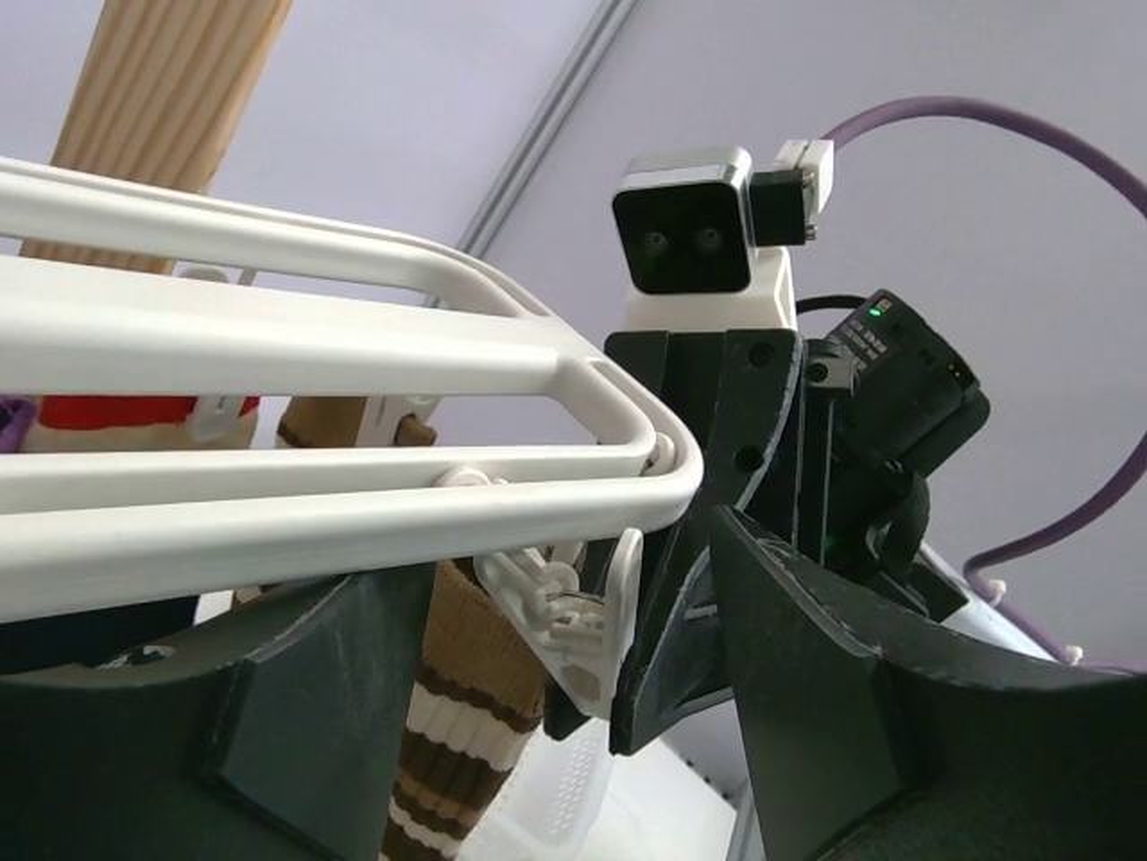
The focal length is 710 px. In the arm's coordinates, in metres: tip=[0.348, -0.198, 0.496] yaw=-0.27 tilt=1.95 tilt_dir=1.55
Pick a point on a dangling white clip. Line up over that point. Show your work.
Dangling white clip: at (601, 628)
Going straight down, the gripper lands at: (535, 569)
Error right in the image ≈ 0.018 m
Error up in the image ≈ -0.008 m
Image right, in the arm's axes = (cos(yaw), sin(yaw)) = (cos(-0.27), sin(-0.27)) = (0.964, -0.267)
Image up, in the arm's axes = (-sin(yaw), cos(yaw)) = (0.267, 0.964)
Move = error right × image right + error up × image up = 0.018 × (0.964, -0.267) + (-0.008) × (0.267, 0.964) = (0.015, -0.013) m
New position = tip + move = (0.348, -0.198) + (0.015, -0.013) = (0.363, -0.211) m
Length of the move = √(0.015² + (-0.013)²) = 0.01985 m
Lined up before the move (within 0.02 m)? 0.01985 < 0.02, so yes
